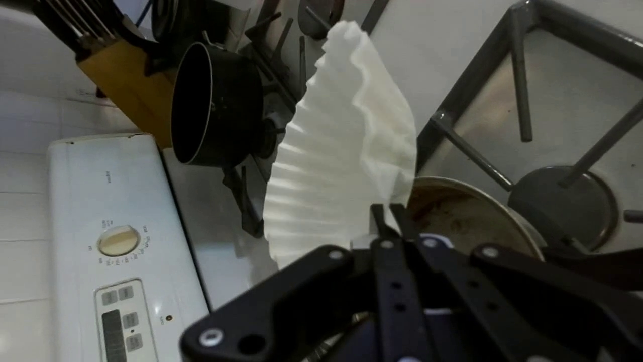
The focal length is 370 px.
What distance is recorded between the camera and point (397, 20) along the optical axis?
1.330ft

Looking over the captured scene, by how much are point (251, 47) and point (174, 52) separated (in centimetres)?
18.0

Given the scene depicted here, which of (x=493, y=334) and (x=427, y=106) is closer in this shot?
(x=493, y=334)

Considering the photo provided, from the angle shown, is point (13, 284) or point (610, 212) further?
point (13, 284)

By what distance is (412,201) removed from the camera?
315 millimetres

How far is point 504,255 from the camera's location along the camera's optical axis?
118 millimetres

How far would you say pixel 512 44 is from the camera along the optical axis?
0.277 metres

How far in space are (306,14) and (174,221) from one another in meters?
0.367

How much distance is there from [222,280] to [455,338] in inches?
20.92

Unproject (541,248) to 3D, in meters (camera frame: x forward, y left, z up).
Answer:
(0.222, -0.131, -0.039)

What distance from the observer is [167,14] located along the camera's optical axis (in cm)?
68.7

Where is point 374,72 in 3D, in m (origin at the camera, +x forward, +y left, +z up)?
(0.177, -0.025, 0.053)

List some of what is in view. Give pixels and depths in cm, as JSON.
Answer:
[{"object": "silver saucepan", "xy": [467, 218], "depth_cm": 29.6}, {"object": "white paper bowl", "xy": [322, 166], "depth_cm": 21.5}, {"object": "black pot", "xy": [236, 108], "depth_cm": 52.6}, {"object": "wooden block", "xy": [125, 75], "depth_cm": 72.4}]

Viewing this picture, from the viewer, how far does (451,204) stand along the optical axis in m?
0.308

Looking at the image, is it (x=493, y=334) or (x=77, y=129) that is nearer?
(x=493, y=334)

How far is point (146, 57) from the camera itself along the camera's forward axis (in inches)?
28.10

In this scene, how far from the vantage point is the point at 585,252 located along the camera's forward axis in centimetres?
24.0

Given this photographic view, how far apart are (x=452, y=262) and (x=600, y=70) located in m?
0.240
